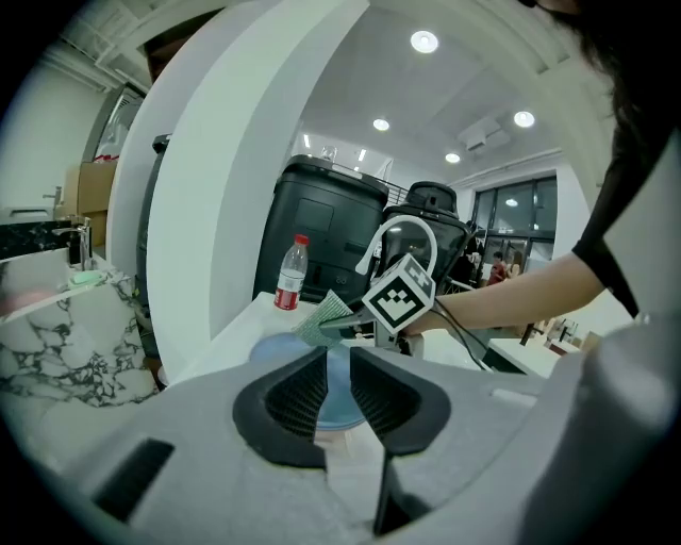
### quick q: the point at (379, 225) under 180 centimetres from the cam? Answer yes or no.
yes

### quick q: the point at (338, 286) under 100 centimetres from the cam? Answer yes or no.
yes

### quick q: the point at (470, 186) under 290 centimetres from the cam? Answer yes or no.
no

